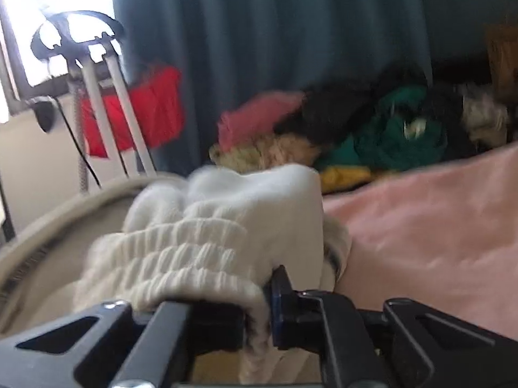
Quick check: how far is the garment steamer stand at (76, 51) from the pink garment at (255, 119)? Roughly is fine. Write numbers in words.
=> Fifty-nine centimetres
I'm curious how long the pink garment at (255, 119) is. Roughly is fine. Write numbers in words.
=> Thirty-one centimetres
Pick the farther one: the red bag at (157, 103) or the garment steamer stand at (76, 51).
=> The red bag
